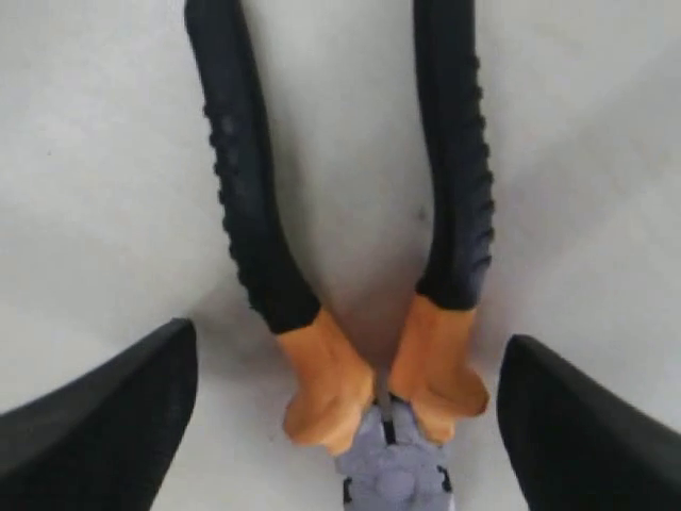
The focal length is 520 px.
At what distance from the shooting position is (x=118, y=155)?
0.110 metres

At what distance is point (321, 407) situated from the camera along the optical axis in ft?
0.366

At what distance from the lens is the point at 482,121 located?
10.2 centimetres

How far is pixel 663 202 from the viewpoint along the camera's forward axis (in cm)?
11.3

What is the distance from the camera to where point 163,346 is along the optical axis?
3.91 inches

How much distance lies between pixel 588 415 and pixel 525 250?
42 mm

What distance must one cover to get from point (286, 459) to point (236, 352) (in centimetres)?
3.4

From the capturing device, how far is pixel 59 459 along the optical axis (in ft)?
0.210

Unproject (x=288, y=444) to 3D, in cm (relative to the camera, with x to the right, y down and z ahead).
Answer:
(-1.3, 5.4, 13.7)

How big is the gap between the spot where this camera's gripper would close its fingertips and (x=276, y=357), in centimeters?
1.9

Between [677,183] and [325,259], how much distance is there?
76 millimetres

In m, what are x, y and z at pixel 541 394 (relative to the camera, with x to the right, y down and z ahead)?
(0.038, 0.030, 0.099)

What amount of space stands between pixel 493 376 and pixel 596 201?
48mm

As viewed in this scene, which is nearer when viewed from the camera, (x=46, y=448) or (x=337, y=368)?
(x=46, y=448)

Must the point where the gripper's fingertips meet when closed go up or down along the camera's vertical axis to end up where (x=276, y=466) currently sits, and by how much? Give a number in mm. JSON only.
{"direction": "down", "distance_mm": 28}

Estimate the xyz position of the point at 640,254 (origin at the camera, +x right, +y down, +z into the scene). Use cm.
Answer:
(6.7, 0.4, 11.8)

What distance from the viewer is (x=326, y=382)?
111 millimetres

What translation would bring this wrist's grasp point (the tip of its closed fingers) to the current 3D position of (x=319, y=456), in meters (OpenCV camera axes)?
(-0.007, 0.024, 0.018)

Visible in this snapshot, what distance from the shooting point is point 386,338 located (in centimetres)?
12.6

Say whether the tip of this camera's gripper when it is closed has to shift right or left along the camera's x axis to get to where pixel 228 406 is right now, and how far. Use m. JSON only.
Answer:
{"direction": "left", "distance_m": 0.030}

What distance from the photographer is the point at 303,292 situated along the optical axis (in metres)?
0.110

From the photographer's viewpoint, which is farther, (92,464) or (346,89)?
(346,89)

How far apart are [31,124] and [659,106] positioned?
12.7cm

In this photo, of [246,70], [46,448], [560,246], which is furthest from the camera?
[560,246]

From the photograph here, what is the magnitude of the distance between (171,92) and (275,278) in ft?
0.140

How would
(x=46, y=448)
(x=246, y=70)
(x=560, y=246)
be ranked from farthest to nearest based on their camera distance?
(x=560, y=246) → (x=246, y=70) → (x=46, y=448)

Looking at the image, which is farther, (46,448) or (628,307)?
(628,307)
